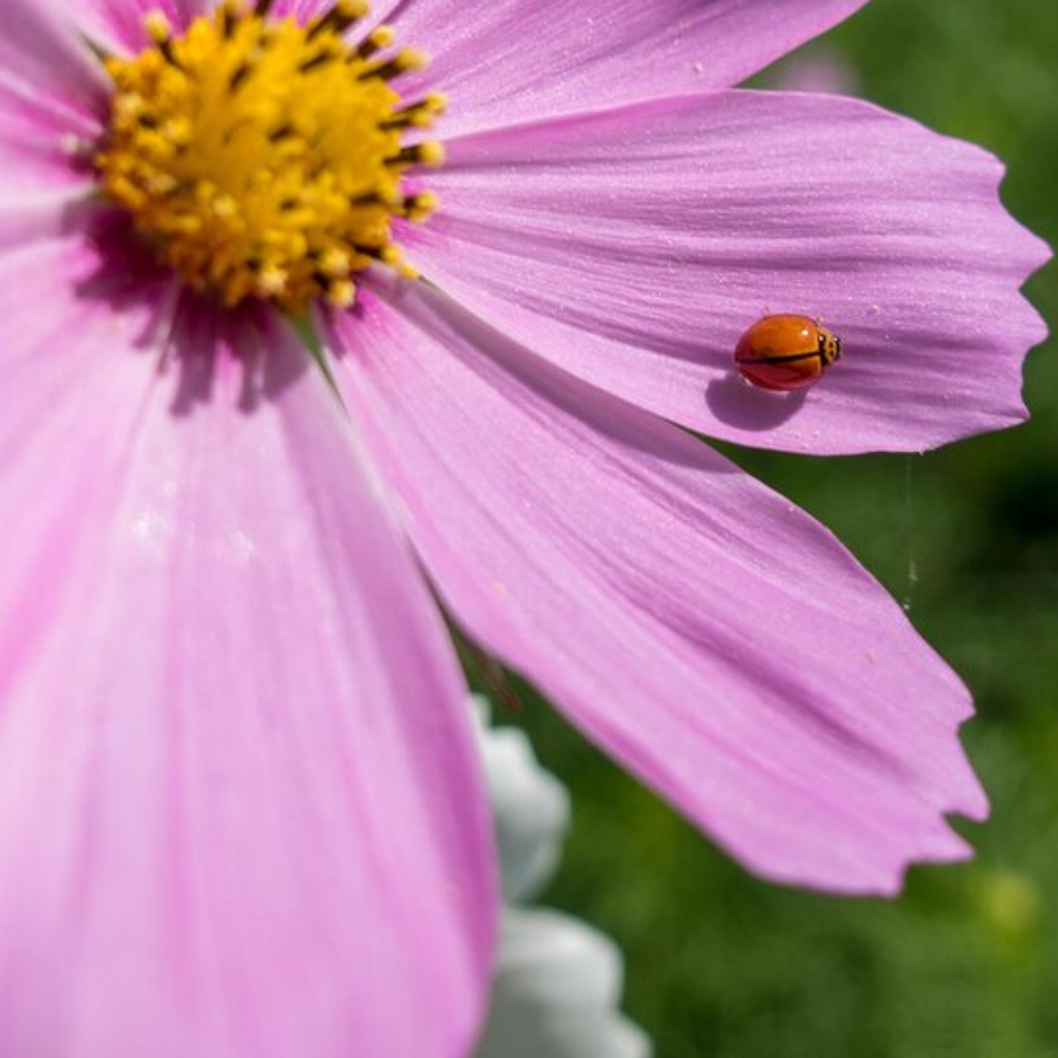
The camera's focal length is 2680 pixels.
Say how far the ladybug's shell at pixel (781,352) is from the pink petal at pixel (661,601). (in meters)
0.013

Compute the depth of the ladybug's shell in camera coordinates. (in meters)
0.122

I want to know how far the spot at (188,634) is from the camera. (in meters)
0.106

depth from camera for the pink petal at pixel (661,601)
(in meters)
0.119

